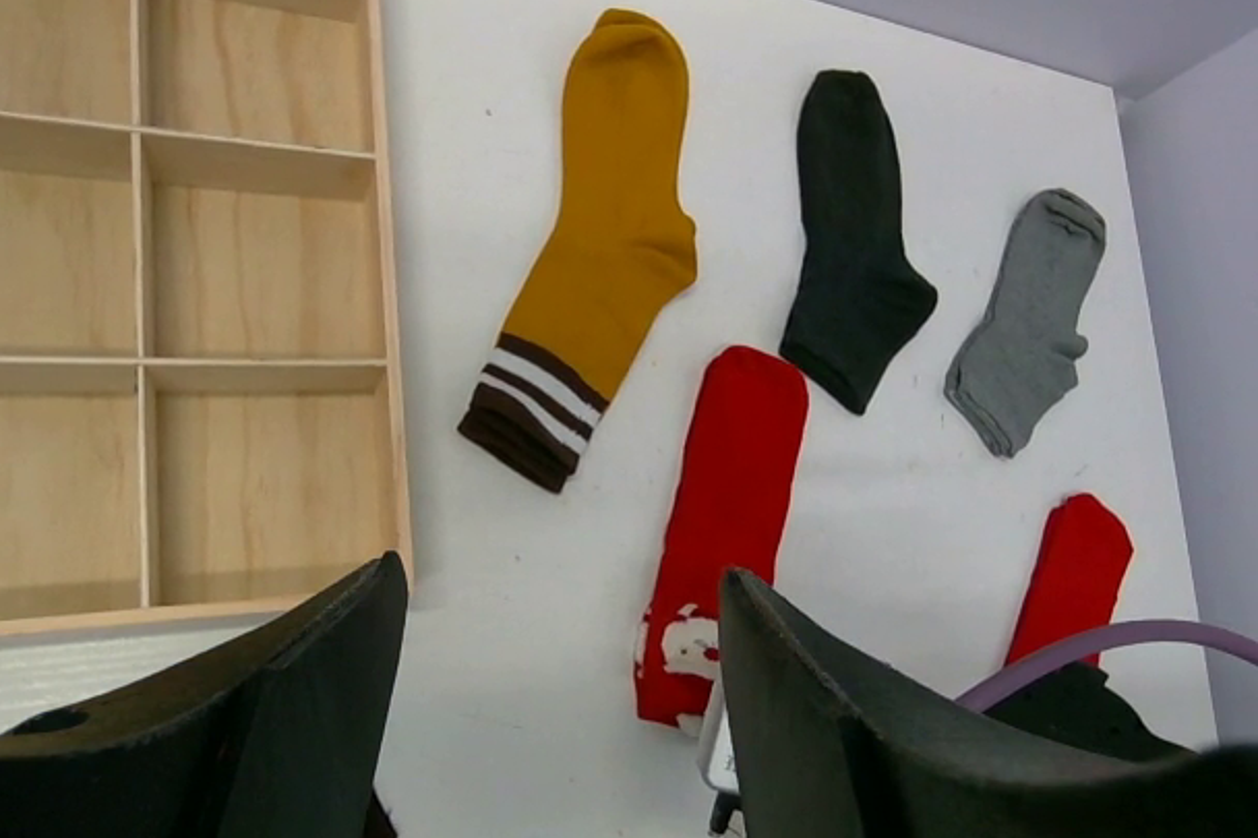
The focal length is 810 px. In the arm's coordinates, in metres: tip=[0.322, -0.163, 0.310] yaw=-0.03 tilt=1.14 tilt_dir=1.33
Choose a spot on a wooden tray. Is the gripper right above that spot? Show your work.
Wooden tray: pixel (170, 387)
Spot straight below the gripper: (346, 628)
Gap right in the image ≈ -0.092 m
Gap up in the image ≈ 0.112 m
Image right, in the arm's axes = (cos(yaw), sin(yaw)) = (cos(-0.03), sin(-0.03)) = (1.000, -0.030)
Image up, in the arm's axes = (-sin(yaw), cos(yaw)) = (0.030, 1.000)
Move = gap right · image right + gap up · image up = -0.092 · (1.000, -0.030) + 0.112 · (0.030, 1.000) = (-0.089, 0.115) m
Goal = tip + move = (0.322, -0.163) + (-0.089, 0.115) = (0.233, -0.048) m
Distance to move = √((-0.089)² + 0.115²) = 0.145 m
Lined up (within 0.02 m)? 0.145 ≥ 0.02, so no
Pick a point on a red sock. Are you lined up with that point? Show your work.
Red sock: pixel (745, 433)
Spot straight below the gripper: (346, 628)
Gap right in the image ≈ 0.236 m
Gap up in the image ≈ 0.128 m
Image right, in the arm's axes = (cos(yaw), sin(yaw)) = (cos(-0.03), sin(-0.03)) = (1.000, -0.030)
Image up, in the arm's axes = (-sin(yaw), cos(yaw)) = (0.030, 1.000)
Move = gap right · image right + gap up · image up = 0.236 · (1.000, -0.030) + 0.128 · (0.030, 1.000) = (0.240, 0.121) m
Goal = tip + move = (0.322, -0.163) + (0.240, 0.121) = (0.562, -0.042) m
Distance to move = √(0.240² + 0.121²) = 0.269 m
Lined up (within 0.02 m)? 0.269 ≥ 0.02, so no
